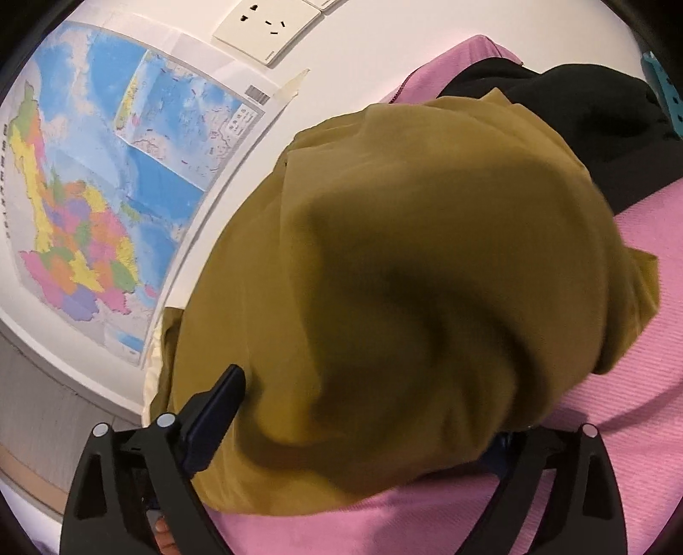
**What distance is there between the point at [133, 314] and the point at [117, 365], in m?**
approx. 0.414 m

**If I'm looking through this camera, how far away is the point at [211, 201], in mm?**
approx. 357 mm

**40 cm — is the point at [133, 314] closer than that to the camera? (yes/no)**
no

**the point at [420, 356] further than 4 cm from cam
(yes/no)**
yes

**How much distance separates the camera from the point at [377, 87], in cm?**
approx. 24.9 cm

